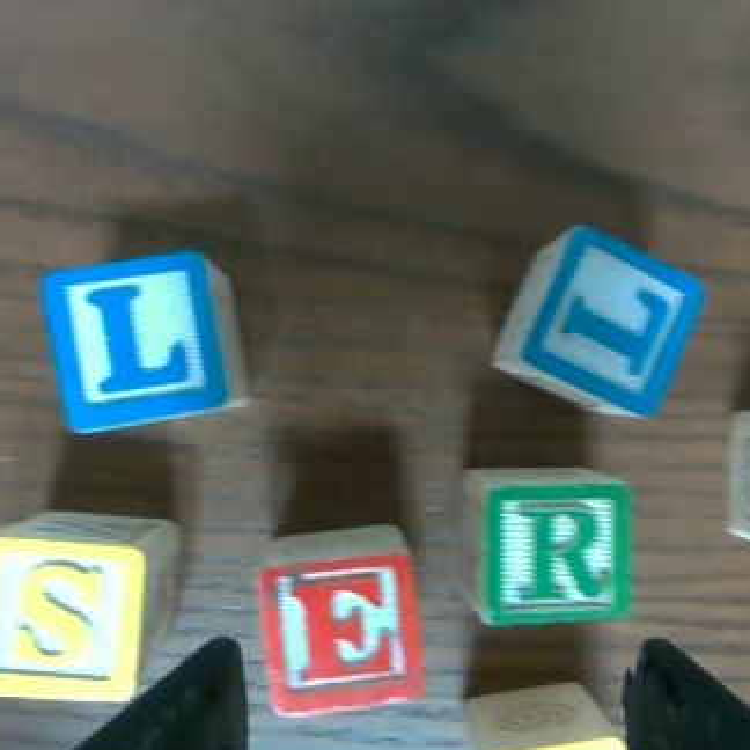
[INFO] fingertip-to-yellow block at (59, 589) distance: 8.2 centimeters
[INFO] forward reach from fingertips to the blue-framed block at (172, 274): 6.7 centimeters
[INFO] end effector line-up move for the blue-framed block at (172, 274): Left 4.8 centimeters, up 3.4 centimeters
